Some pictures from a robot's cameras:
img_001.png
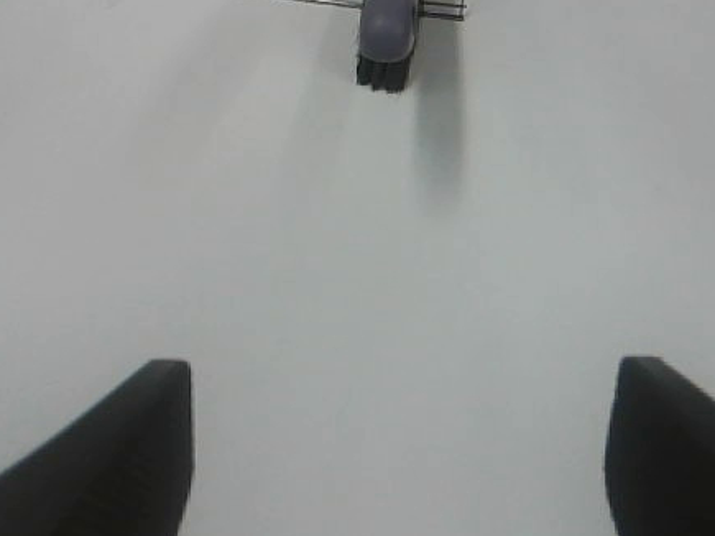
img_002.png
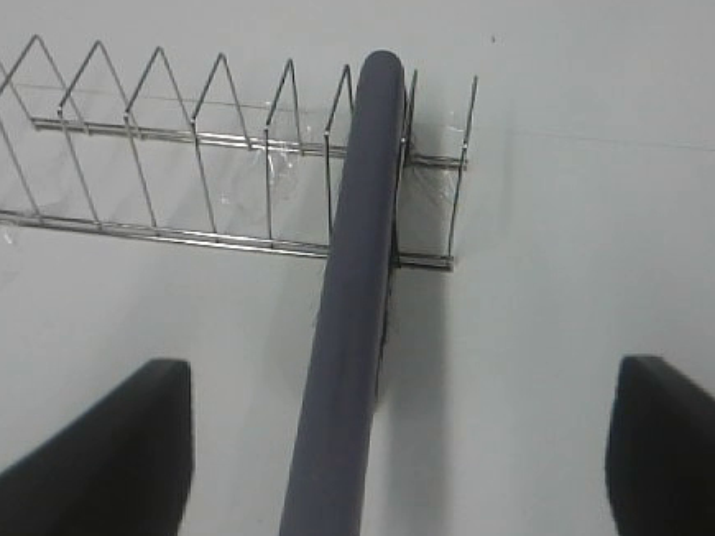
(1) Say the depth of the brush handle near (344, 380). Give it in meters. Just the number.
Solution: 0.346
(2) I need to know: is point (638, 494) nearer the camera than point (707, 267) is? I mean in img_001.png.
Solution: yes
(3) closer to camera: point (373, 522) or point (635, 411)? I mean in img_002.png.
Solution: point (635, 411)
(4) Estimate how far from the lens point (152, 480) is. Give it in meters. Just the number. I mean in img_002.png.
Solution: 0.104
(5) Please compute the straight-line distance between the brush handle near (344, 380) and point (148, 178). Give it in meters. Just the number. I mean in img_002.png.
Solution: 0.274
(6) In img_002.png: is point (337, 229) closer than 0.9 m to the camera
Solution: yes
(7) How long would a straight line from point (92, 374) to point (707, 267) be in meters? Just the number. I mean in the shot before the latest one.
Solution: 0.343
